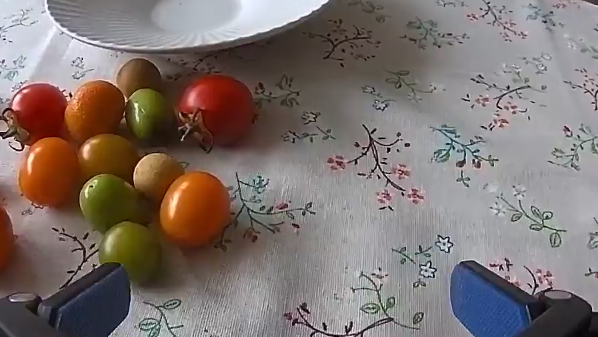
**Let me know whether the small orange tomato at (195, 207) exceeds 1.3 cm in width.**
Yes

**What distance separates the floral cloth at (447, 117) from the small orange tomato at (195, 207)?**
16.6 cm

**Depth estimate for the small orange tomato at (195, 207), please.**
20.8 cm

